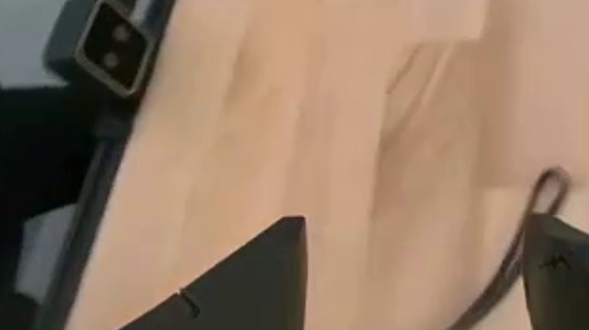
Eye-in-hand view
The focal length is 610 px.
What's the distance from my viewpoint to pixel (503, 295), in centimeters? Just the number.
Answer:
23.7
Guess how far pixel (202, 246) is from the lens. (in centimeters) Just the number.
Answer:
30.4
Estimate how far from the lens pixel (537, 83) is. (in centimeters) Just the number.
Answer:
26.8
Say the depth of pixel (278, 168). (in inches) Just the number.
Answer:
12.0
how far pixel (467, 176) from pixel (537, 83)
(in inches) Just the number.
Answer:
2.1
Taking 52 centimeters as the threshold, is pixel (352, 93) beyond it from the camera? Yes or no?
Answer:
No.
